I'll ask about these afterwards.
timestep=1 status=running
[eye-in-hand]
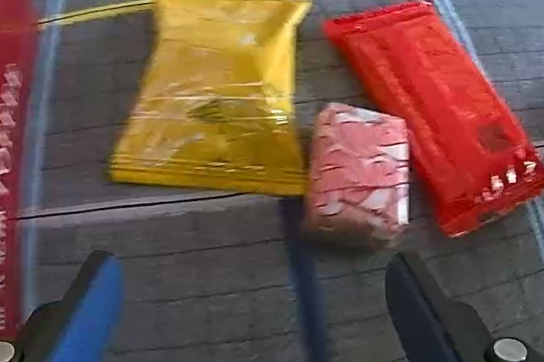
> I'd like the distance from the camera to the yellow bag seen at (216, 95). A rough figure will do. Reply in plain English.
The yellow bag seen at (216, 95) appears at a camera distance of 18 cm.
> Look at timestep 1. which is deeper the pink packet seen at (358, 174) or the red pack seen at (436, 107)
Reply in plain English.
Between the pink packet seen at (358, 174) and the red pack seen at (436, 107), the more distant from the lens is the red pack.
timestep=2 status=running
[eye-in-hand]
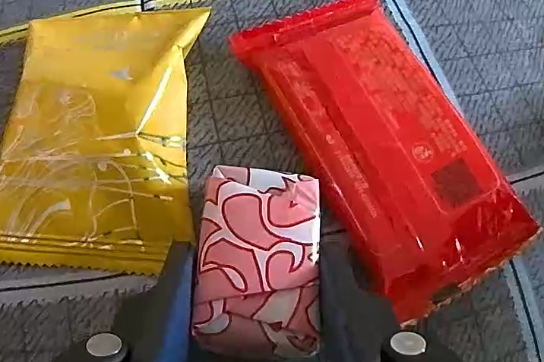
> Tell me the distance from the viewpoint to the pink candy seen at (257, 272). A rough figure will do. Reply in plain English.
The distance from the camera to the pink candy seen at (257, 272) comes out to 11 cm.
